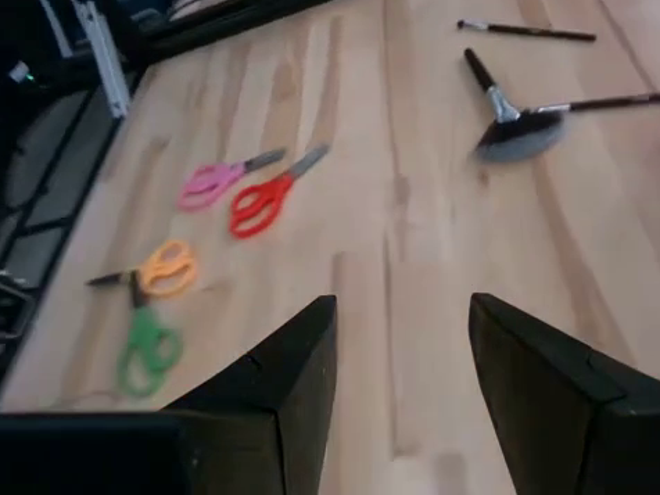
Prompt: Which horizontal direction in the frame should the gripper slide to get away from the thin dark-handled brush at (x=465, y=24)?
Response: left

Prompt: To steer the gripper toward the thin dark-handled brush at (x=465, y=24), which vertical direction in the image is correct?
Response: up

